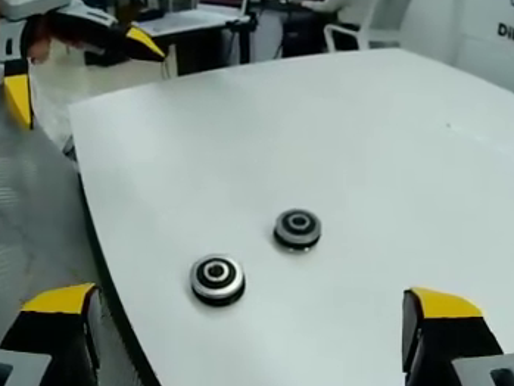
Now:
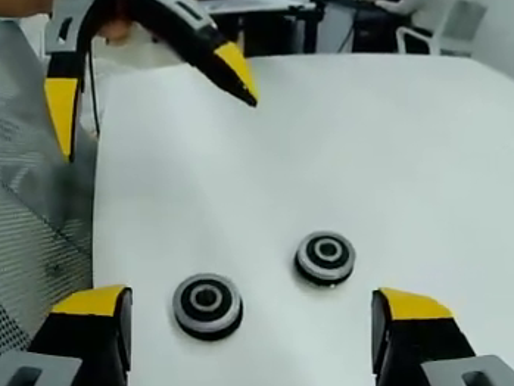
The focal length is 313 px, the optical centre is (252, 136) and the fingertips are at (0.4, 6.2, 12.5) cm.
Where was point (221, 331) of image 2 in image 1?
[230, 297]
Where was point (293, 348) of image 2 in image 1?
[288, 299]
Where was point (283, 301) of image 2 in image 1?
[270, 265]
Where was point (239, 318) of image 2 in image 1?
[243, 285]
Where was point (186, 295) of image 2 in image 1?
[200, 270]
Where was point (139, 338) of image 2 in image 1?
[155, 312]
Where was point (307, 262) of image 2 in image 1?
[284, 233]
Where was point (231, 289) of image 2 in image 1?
[234, 263]
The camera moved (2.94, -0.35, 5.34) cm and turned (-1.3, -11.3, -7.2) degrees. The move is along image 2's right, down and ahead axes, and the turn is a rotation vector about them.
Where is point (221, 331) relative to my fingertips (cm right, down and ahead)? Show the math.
In image 1: (230, 297)
Lens distortion: significant, but it mostly cancels in the depth
Without the rotation = (230, 297) rotated by (1.3, 11.3, 7.2) degrees = (272, 288)
Shift in x = 272 - 221 = 51 px
Pixels from centre = 272 - 252 = 20 px
Depth = (focal length * move right - pixels from centre * move ahead) / shift = (313 * 2.94 - 20 * 5.34) / 51 = (920.22 - 106.8) / 51 = 813.42 / 51 = 15.9 cm
Right of the camera ≈ -1.9 cm
Down from the camera ≈ 11.6 cm
Offset = (right, down, depth) - fingertips = (-1.9, 11.6, 15.9) - (0.4, 6.2, 12.5) = (-2.3, 5.4, 3.4) cm
Would closing now pinch that exact spot? no
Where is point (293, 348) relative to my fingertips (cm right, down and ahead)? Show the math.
In image 1: (288, 299)
Lens distortion: too large to triangulate
Depth by eye ≈ 15.9 cm
Right of the camera ≈ 2.5 cm
Down from the camera ≈ 13.0 cm
Offset = (right, down, depth) - fingertips = (2.5, 13.0, 15.9) - (0.4, 6.2, 12.5) = (2.1, 6.8, 3.4) cm
Would closing now pinch that exact spot? no
